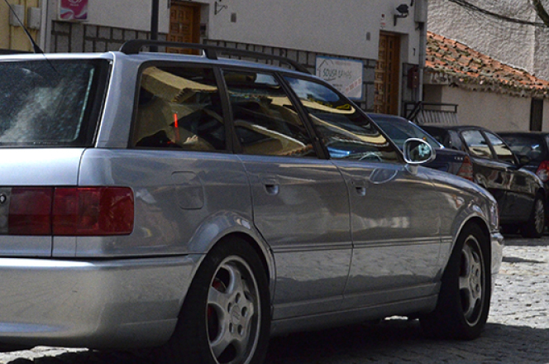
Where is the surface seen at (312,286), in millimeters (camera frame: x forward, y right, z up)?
(7163, 191, -522)

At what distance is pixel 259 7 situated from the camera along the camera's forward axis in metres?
25.5

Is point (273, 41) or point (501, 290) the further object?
point (273, 41)

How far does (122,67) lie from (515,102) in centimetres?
3284

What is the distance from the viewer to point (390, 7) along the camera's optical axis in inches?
1185

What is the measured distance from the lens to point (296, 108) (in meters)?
7.39

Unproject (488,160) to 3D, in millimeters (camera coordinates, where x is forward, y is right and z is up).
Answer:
(19472, 2878, 287)

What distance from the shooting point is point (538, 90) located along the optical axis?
3905 centimetres

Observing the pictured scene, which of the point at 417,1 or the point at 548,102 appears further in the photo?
the point at 548,102

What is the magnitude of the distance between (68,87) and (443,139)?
13.8m

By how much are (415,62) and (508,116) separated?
25.5 feet

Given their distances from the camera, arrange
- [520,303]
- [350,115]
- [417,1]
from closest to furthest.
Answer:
[350,115]
[520,303]
[417,1]

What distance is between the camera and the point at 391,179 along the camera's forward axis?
7993mm

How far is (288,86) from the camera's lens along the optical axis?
740 centimetres

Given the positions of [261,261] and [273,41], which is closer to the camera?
[261,261]

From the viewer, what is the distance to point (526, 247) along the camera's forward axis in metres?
19.0

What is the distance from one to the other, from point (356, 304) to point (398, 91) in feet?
77.2

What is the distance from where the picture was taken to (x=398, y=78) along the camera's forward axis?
30.9 meters

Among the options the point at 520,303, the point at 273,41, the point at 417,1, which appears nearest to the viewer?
the point at 520,303

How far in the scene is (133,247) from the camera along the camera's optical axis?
5.91 m

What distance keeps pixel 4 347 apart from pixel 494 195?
14.6 m

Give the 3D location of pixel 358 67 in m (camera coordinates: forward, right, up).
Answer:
(24.18, 1.41, 1.93)

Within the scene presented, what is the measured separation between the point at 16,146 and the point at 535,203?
1585 centimetres
